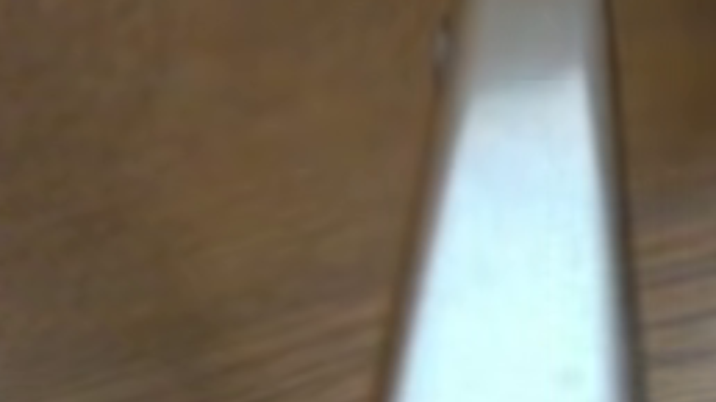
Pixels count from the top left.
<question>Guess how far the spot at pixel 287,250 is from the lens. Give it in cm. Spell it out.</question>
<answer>Twenty centimetres.</answer>
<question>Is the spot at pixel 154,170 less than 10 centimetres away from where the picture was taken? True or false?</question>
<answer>False.</answer>
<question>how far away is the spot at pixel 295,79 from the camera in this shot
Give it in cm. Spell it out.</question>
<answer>Twenty centimetres.</answer>
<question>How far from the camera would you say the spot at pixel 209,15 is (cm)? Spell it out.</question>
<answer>Twenty centimetres.</answer>
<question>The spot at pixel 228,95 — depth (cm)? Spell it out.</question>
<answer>Twenty centimetres.</answer>
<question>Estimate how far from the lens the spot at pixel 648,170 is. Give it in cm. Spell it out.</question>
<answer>Twenty-one centimetres.</answer>
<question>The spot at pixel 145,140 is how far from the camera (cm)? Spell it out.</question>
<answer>Twenty centimetres.</answer>
